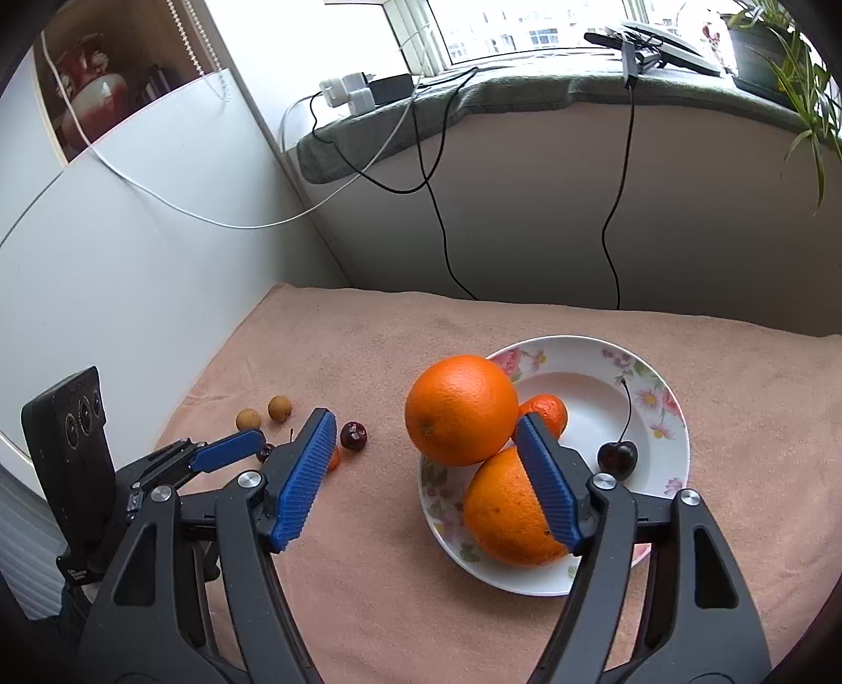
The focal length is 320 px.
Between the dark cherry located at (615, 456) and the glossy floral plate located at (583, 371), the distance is 0.072 m.
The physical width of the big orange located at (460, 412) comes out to 0.060 m.
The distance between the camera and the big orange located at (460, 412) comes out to 0.157 m.
